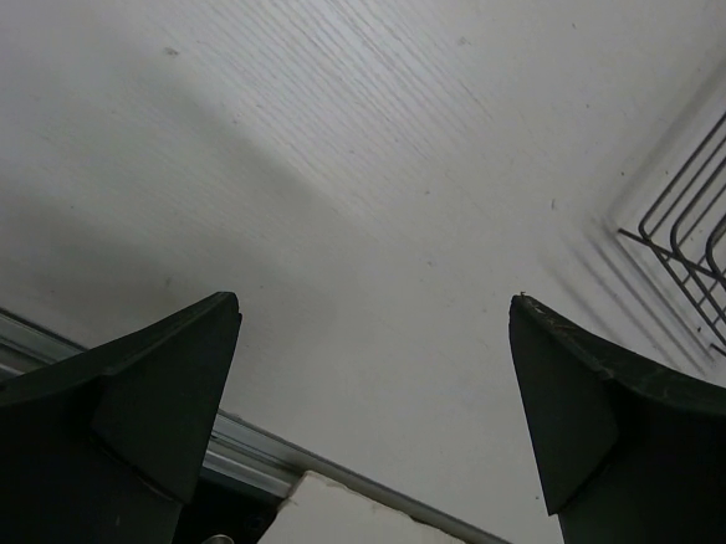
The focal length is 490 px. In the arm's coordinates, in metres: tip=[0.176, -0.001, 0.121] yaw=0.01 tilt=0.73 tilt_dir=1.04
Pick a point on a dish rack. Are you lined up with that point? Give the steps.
Dish rack: at (716, 227)
Going straight down, the gripper lands at: (287, 229)
Gap right in the image ≈ 0.323 m
Gap up in the image ≈ -0.026 m
Image right, in the arm's axes = (cos(yaw), sin(yaw)) = (cos(0.01), sin(0.01)) = (1.000, 0.010)
Image up, in the arm's axes = (-sin(yaw), cos(yaw)) = (-0.010, 1.000)
Move = gap right × image right + gap up × image up = 0.323 × (1.000, 0.010) + (-0.026) × (-0.010, 1.000) = (0.323, -0.023) m
Goal = tip + move = (0.176, -0.001) + (0.323, -0.023) = (0.499, -0.024) m
Length of the move = √(0.323² + (-0.023)²) = 0.324 m
Lined up (within 0.02 m)? 0.324 ≥ 0.02, so no
